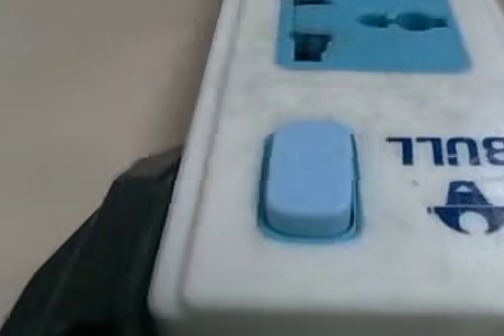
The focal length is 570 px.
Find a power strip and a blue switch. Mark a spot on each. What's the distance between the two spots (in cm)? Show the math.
Power strip: at (388, 255), depth ≈ 6.7 cm
Blue switch: at (307, 204), depth ≈ 6.9 cm
Difference in the image plane ≈ 1.1 cm
Depth difference = 6.9 − 6.7 = 0.2 cm
Distance = √(difference in the image plane² + depth difference²) = √(1.1² + 0.2²) = 1.1 cm
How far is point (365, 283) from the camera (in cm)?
6.4
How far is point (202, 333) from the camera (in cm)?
6.3
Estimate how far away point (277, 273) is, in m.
0.064
